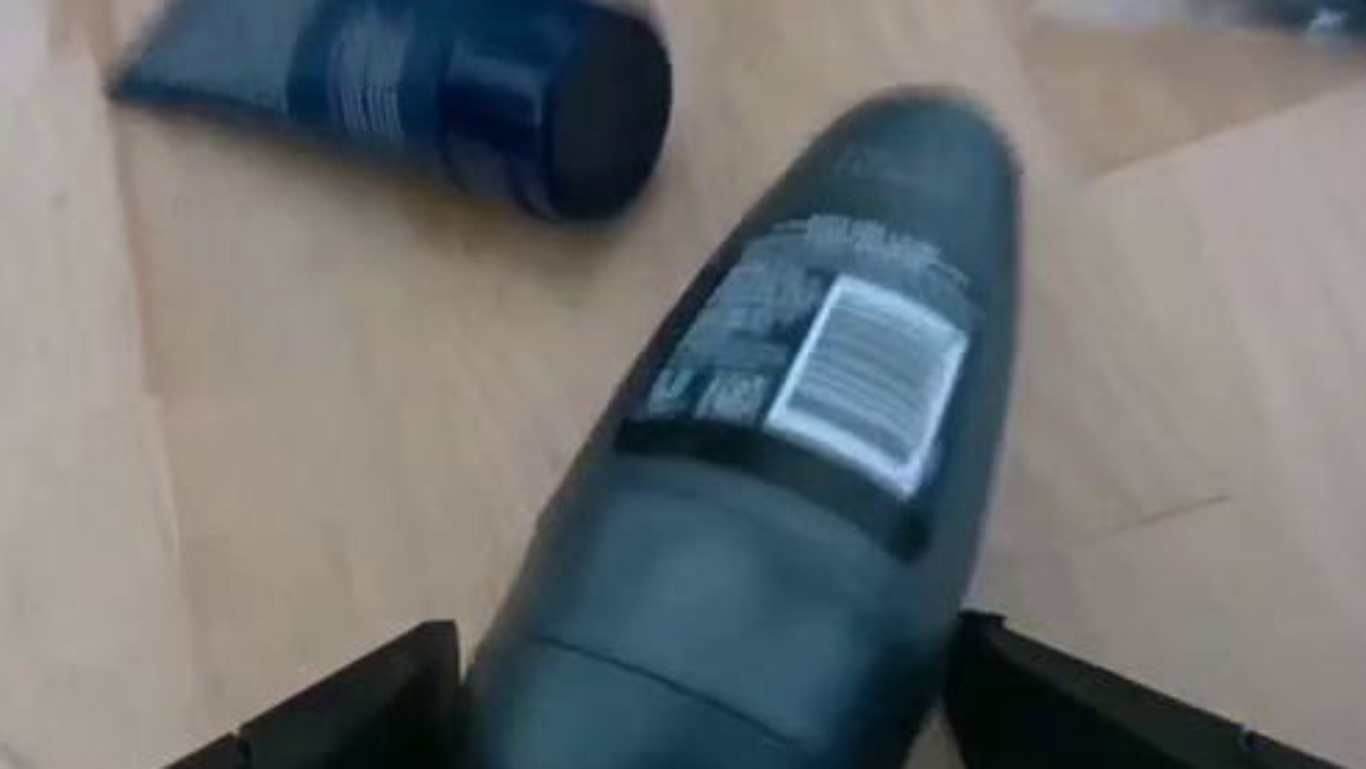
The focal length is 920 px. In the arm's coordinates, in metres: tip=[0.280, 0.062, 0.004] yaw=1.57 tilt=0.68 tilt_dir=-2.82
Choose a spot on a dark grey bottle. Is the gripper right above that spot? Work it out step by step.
Dark grey bottle: at (776, 526)
Spot straight below the gripper: (698, 659)
Offset right in the picture ≈ 0.011 m
Offset up in the picture ≈ 0.009 m
Picture right, in the arm's axes = (cos(yaw), sin(yaw)) = (cos(1.57), sin(1.57)) = (0.001, 1.000)
Picture up, in the arm's axes = (-sin(yaw), cos(yaw)) = (-1.000, 0.001)
Move = offset right · picture right + offset up · picture up = 0.011 · (0.001, 1.000) + 0.009 · (-1.000, 0.001) = (-0.009, 0.011) m
Goal = tip + move = (0.280, 0.062) + (-0.009, 0.011) = (0.271, 0.073) m
Length of the move = √((-0.009)² + 0.011²) = 0.014 m
Lined up (within 0.02 m)? 0.014 < 0.02, so yes
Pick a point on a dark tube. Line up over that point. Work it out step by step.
Dark tube: at (428, 81)
Spot straight below the gripper: (698, 659)
Offset right in the picture ≈ -0.031 m
Offset up in the picture ≈ 0.073 m
Picture right, in the arm's axes = (cos(yaw), sin(yaw)) = (cos(1.57), sin(1.57)) = (0.001, 1.000)
Picture up, in the arm's axes = (-sin(yaw), cos(yaw)) = (-1.000, 0.001)
Move = offset right · picture right + offset up · picture up = -0.031 · (0.001, 1.000) + 0.073 · (-1.000, 0.001) = (-0.073, -0.031) m
Goal = tip + move = (0.280, 0.062) + (-0.073, -0.031) = (0.207, 0.031) m
Length of the move = √((-0.073)² + (-0.031)²) = 0.079 m
Lined up to begin with (within 0.02 m)? 0.079 ≥ 0.02, so no
